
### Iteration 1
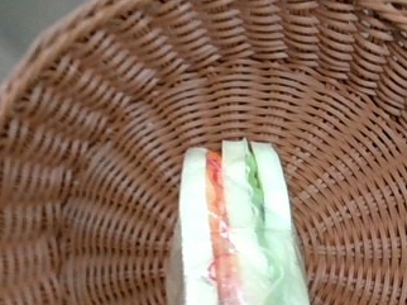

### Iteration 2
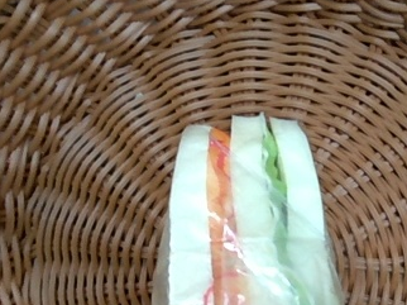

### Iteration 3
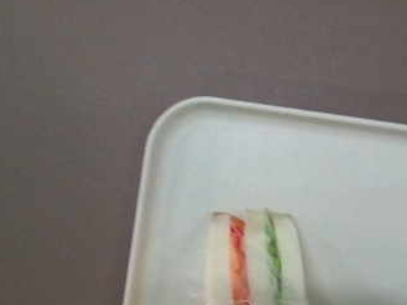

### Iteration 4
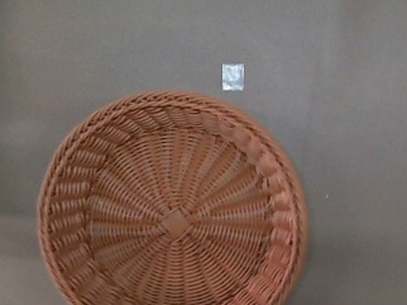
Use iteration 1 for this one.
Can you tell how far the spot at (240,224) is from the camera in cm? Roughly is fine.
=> 21 cm
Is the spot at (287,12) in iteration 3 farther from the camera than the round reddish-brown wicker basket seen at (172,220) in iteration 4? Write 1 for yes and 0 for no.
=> 0
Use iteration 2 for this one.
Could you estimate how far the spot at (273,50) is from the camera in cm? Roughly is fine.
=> 21 cm
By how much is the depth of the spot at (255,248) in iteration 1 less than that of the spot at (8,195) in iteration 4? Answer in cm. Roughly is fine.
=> 42 cm
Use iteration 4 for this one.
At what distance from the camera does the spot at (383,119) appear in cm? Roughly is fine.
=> 56 cm
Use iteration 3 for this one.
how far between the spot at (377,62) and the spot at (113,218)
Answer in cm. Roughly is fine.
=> 18 cm
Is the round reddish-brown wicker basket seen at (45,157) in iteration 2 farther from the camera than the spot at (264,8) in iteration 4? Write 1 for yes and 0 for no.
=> 0
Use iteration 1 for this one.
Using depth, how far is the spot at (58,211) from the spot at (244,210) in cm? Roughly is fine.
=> 12 cm
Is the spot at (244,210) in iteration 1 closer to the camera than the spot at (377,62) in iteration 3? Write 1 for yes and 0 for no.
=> 1
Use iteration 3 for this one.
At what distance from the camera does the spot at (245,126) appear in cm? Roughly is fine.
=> 29 cm
